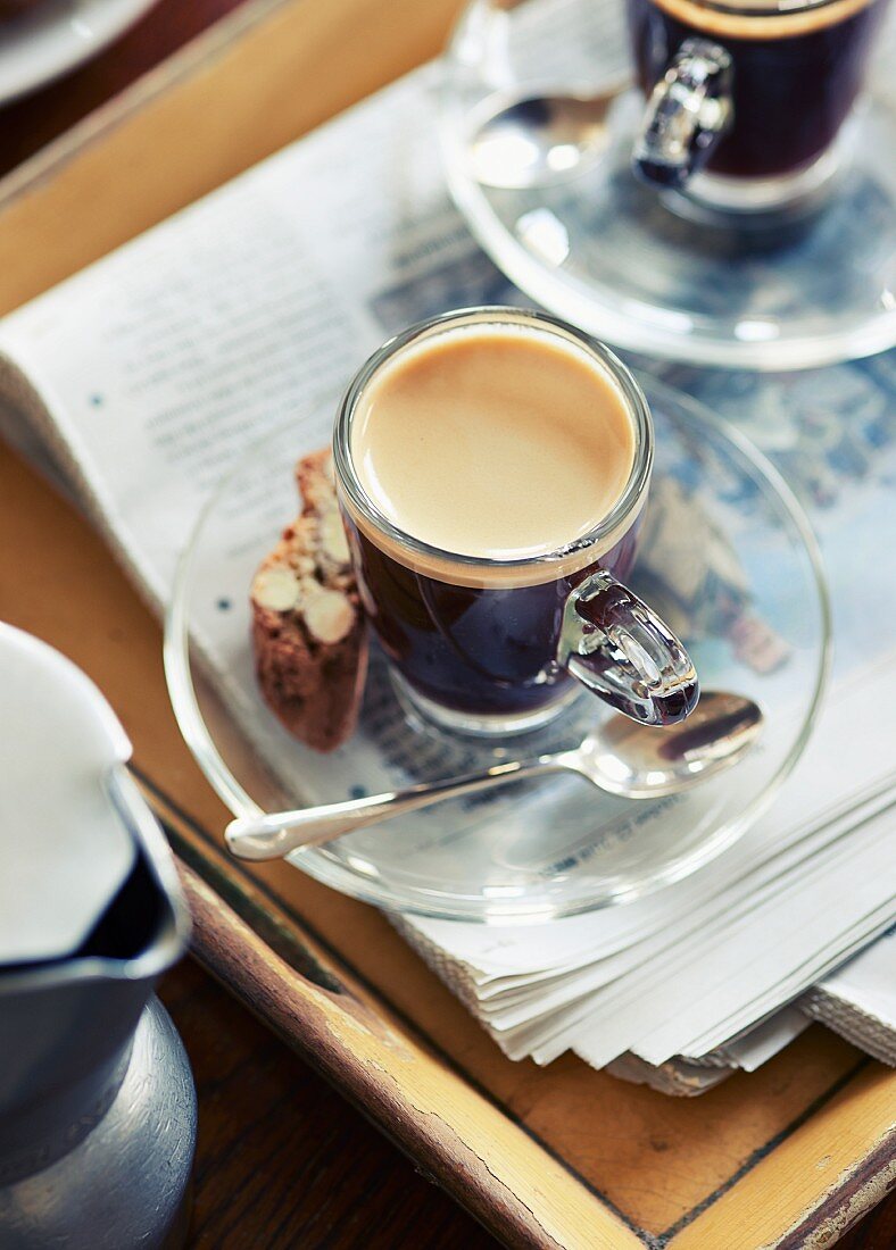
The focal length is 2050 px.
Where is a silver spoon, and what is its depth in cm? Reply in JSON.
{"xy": [592, 759], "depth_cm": 41.9}
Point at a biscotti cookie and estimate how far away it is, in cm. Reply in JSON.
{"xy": [312, 619], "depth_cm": 42.0}
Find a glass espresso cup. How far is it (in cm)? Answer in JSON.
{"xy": [511, 600], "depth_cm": 38.3}
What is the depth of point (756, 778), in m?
0.418
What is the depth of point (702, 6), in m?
0.449
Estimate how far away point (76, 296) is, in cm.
47.7
